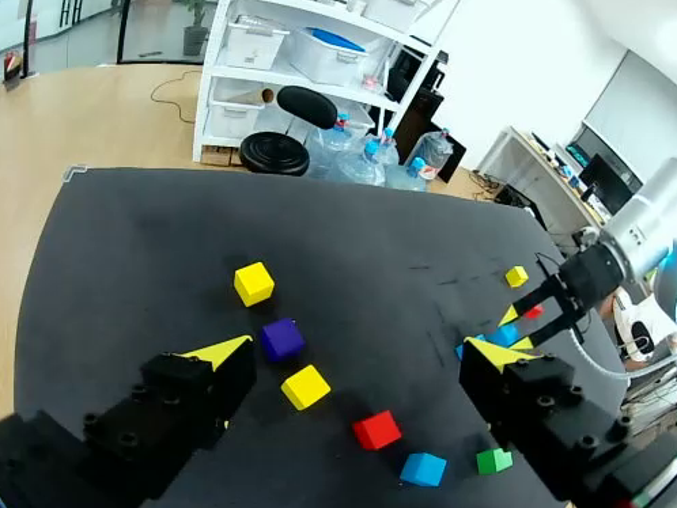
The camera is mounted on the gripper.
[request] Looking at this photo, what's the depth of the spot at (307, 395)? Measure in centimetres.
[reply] 22.6
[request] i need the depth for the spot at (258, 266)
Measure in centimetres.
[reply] 29.1
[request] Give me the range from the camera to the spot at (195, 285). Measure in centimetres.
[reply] 27.9
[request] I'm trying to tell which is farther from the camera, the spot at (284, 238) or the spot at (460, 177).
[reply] spot at (460, 177)
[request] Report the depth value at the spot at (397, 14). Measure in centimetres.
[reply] 104.3
